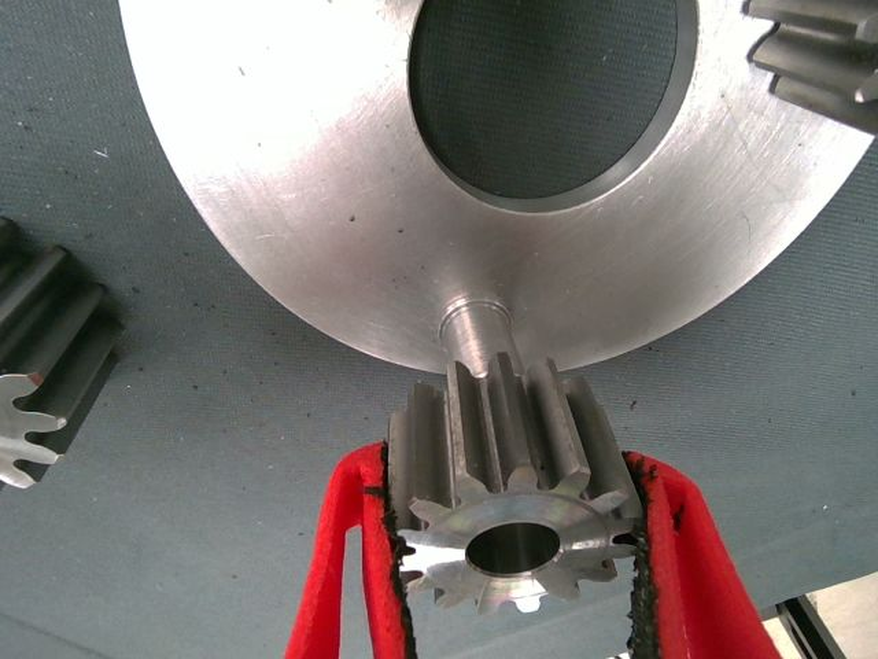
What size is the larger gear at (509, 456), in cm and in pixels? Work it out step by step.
Real size ≈ 4.3 cm
Edge pixels: (496, 356), (530, 610)
Size in pixels = √((530 − 496)² + (610 − 356)²) = 256 px
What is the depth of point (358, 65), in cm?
8.9
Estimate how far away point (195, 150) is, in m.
0.09
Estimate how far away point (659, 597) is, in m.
0.07
